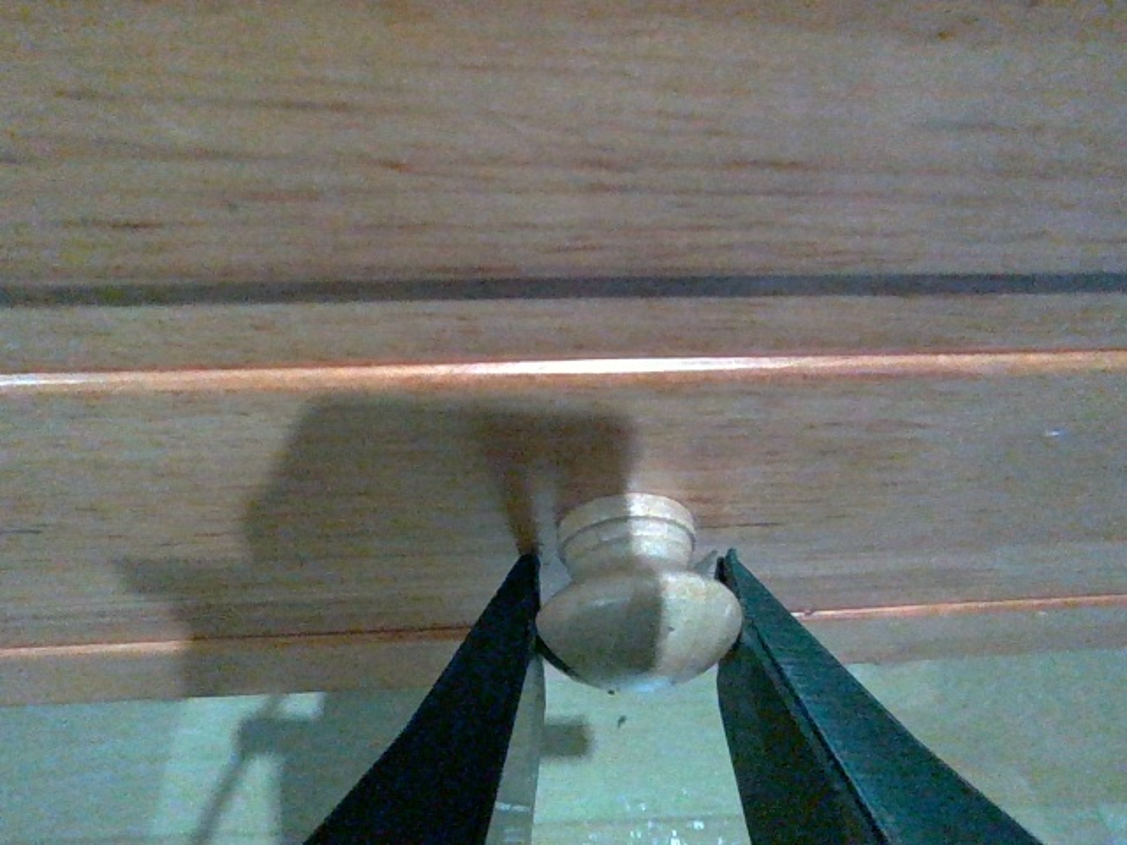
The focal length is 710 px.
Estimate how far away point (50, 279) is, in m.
0.06
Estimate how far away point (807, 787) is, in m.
0.07
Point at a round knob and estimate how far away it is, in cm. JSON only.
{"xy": [634, 608], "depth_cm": 7.5}
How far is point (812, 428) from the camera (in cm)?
7.5
